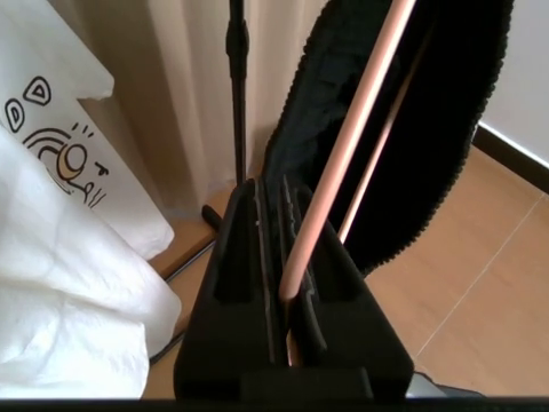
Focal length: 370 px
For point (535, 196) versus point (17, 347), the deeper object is point (535, 196).
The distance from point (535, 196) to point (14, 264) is 64.9 inches.
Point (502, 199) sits 56.5 inches from the camera.
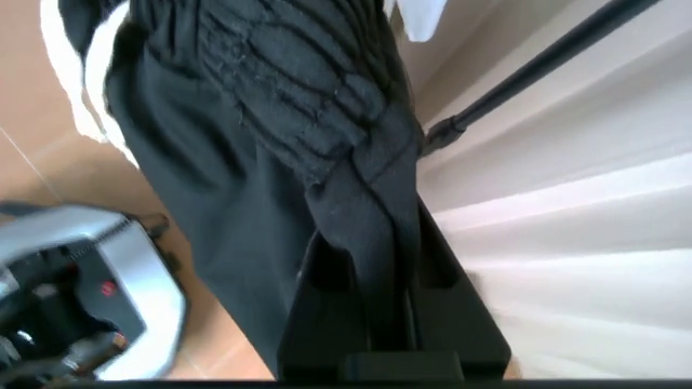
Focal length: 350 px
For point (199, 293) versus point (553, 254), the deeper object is point (199, 293).
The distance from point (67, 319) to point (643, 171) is 46.2 inches.
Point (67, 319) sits 31.3 inches from the camera.
